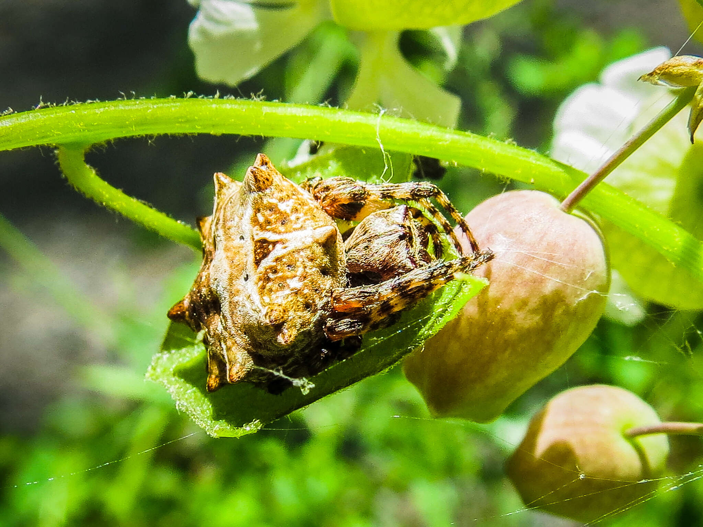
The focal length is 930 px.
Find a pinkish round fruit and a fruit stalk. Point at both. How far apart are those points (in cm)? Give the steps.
Pinkish round fruit: pixel (515, 308), depth: about 4.5 cm
Fruit stalk: pixel (628, 149), depth: about 4.4 cm
Difference in the image plane: about 0.9 cm
Depth difference = 4.5 - 4.4 = 0.1 cm
Straight-line distance = sqrt(difference in the image plane^2 + depth difference^2) = sqrt(0.9^2 + 0.1^2) = 0.9 cm
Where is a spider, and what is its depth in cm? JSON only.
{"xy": [311, 269], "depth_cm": 4.3}
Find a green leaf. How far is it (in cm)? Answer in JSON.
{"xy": [337, 377], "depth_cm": 4.4}
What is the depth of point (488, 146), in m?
0.05
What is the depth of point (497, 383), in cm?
4.6
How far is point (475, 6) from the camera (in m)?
0.05
